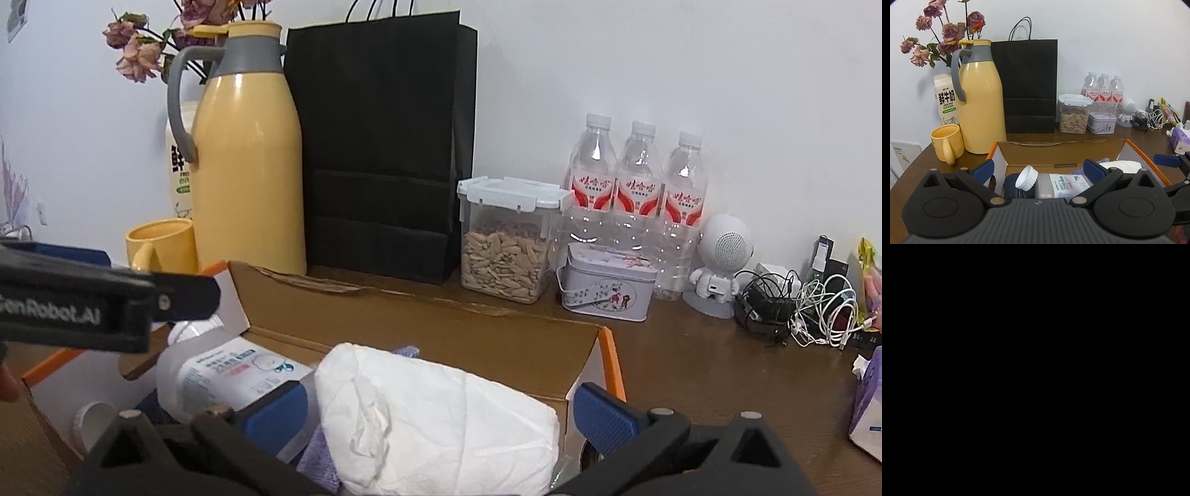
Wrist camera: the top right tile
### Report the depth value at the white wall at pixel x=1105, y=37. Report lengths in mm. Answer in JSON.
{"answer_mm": 473}

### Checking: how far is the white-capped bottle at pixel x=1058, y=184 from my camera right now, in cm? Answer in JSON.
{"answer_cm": 18.0}

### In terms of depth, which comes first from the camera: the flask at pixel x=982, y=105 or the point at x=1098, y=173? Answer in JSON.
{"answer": "point at x=1098, y=173"}

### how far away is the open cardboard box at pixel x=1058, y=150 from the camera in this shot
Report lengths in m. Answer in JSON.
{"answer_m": 0.313}

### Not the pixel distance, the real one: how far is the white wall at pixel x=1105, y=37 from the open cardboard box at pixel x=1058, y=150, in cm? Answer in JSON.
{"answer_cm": 52.6}

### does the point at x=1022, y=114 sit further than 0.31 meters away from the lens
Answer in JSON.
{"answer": true}

